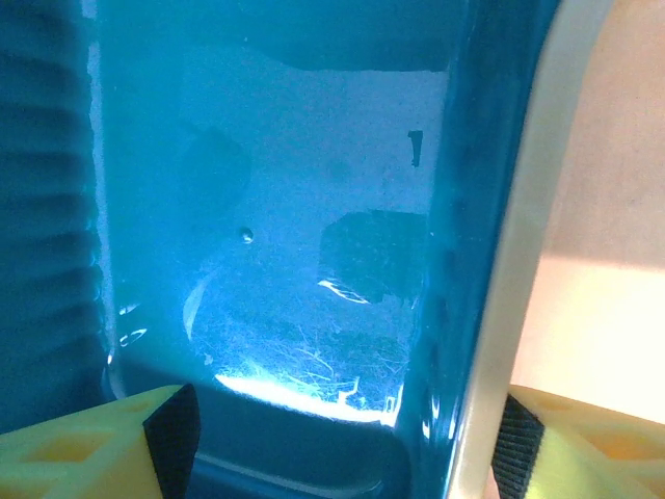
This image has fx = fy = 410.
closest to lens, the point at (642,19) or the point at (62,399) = the point at (642,19)
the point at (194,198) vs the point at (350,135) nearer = the point at (350,135)
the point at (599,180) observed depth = 0.11 m
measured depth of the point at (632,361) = 0.12 m
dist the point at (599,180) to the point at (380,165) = 0.06 m
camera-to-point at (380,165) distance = 0.13 m
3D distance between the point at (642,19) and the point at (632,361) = 0.09 m
